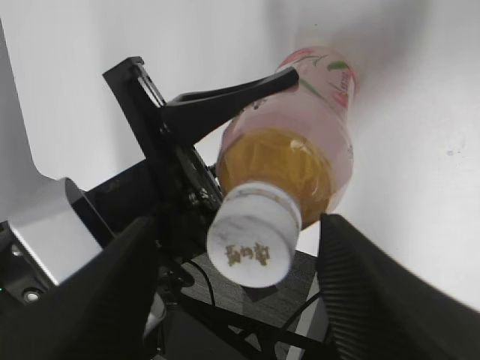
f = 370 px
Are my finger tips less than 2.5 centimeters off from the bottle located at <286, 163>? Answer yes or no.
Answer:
no
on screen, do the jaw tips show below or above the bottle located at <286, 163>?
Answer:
below
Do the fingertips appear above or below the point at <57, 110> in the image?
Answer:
below
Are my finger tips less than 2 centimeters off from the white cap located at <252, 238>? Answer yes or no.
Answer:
yes
